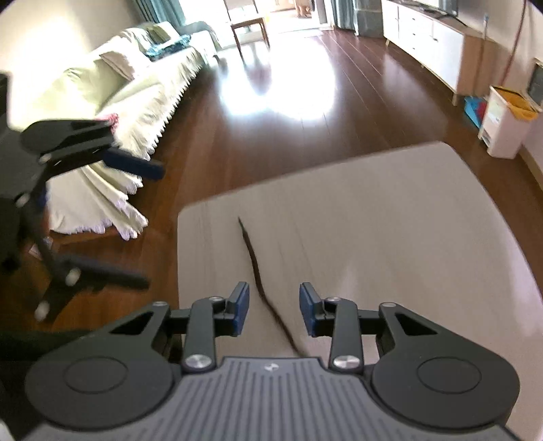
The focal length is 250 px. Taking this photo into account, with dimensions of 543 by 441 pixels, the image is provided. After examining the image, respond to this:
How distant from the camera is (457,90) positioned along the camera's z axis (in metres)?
1.156

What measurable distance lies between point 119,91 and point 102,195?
1.186 m

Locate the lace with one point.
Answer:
(255, 265)

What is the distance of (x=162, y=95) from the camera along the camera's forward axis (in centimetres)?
132.4

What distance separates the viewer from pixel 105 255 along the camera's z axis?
1108 mm

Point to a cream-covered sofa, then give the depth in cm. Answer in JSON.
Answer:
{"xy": [136, 102], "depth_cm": 120.1}

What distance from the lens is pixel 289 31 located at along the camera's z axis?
8.449 ft

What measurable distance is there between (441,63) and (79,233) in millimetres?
2627

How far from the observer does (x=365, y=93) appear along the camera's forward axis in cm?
146.5

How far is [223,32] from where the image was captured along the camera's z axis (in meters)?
2.308

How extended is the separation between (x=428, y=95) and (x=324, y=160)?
1.089 meters

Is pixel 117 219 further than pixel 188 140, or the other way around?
pixel 188 140

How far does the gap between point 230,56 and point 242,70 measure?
630 mm

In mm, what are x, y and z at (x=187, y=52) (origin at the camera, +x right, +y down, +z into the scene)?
(-772, -1574, 1679)

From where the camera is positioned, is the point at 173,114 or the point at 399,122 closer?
the point at 399,122

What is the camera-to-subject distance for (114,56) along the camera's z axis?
50.93 inches

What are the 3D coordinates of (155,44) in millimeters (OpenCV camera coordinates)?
(-1248, -1965, 1843)

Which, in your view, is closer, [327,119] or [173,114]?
[327,119]

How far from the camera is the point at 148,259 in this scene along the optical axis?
1.068 meters
